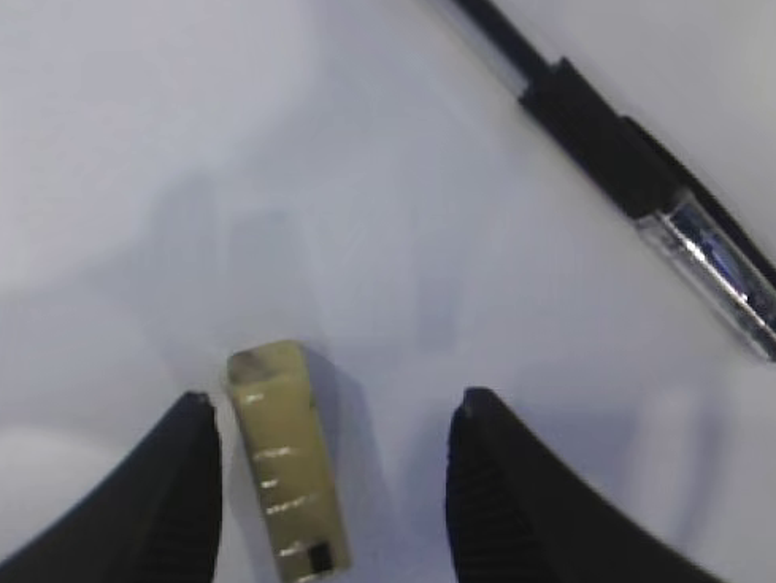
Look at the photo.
The true width of the small beige eraser near (288, 463) is 0.5in.
The range from the camera to the small beige eraser near (288, 463) is 4.5in.
The estimated length of the small beige eraser near (288, 463) is 1.4in.
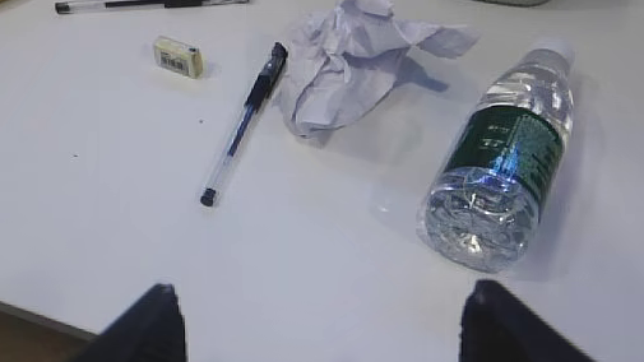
The true width of the bottle near (501, 158) is 2.3in.
The range from the camera to the bottle near (501, 158) is 13.5in.
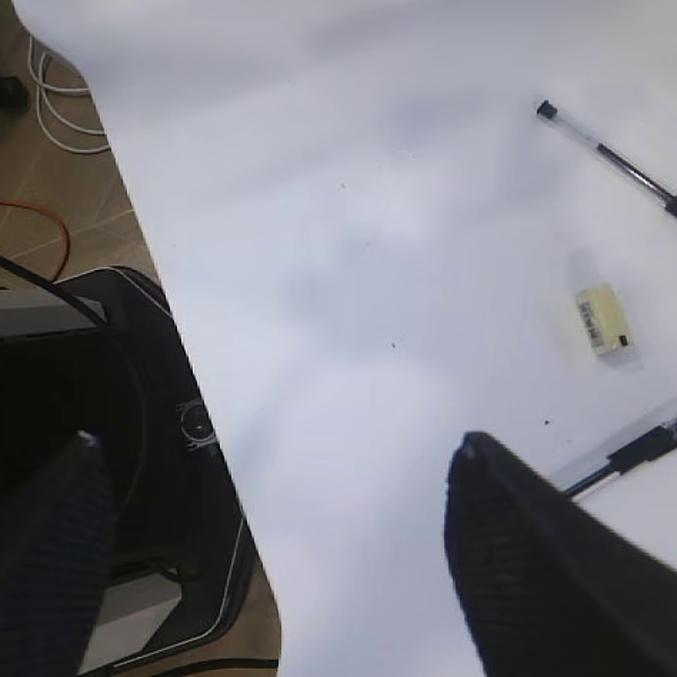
The true width of the eraser near (604, 319) is 0.8in.
The range from the camera to the eraser near (604, 319) is 13.3in.
